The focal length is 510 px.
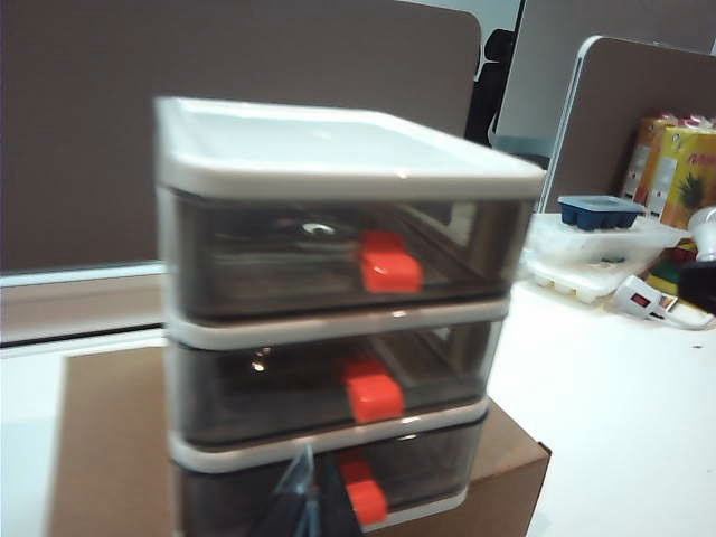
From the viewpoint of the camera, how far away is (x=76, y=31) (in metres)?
0.493

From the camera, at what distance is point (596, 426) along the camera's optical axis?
1.497ft

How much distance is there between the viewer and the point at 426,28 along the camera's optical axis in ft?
2.138

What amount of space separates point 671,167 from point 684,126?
0.077m

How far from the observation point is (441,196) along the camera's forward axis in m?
0.184

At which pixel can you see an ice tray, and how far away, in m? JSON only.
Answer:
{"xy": [604, 214], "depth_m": 0.727}

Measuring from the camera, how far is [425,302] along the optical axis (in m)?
0.201

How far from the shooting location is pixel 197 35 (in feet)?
1.770

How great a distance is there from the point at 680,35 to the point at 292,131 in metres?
1.376

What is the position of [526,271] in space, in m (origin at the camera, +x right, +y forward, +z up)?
(0.238, 0.762, -0.002)

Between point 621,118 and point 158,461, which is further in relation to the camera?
point 621,118

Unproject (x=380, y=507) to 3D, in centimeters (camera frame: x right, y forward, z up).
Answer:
(0.5, 20.5, -9.6)

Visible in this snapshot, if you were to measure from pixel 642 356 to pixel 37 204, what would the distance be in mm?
685

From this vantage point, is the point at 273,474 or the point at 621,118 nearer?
the point at 273,474

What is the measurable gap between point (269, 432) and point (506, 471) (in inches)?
5.57

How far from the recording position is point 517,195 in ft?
0.648

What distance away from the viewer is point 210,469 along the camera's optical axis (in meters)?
0.185

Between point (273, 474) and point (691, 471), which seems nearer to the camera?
point (273, 474)
